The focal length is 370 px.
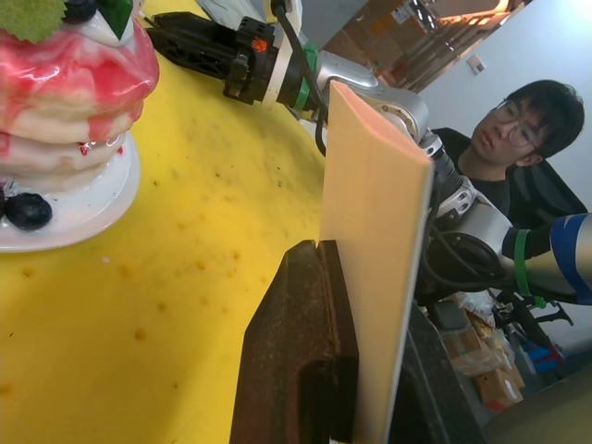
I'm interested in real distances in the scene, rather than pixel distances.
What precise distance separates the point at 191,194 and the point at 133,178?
1.69 inches

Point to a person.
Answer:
[519, 157]

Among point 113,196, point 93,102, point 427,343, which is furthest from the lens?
point 113,196

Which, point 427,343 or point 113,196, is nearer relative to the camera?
point 427,343

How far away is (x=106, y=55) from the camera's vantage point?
0.109m

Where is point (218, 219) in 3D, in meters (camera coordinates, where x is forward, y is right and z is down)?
(0.207, -0.044, -0.001)

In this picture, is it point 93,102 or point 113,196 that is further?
point 113,196

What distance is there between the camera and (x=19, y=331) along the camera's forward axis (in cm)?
10.7

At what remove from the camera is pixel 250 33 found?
268 mm

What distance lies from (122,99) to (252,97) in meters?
0.193

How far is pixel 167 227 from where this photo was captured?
17.5 cm

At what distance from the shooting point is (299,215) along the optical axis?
28.3 cm

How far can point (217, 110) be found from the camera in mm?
264

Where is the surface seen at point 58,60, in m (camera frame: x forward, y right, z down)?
(0.095, -0.063, -0.043)

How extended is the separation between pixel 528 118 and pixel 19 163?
103.5 centimetres

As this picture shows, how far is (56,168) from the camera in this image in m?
0.121

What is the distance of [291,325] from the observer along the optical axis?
0.060 metres

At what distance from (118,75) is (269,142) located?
0.193 m
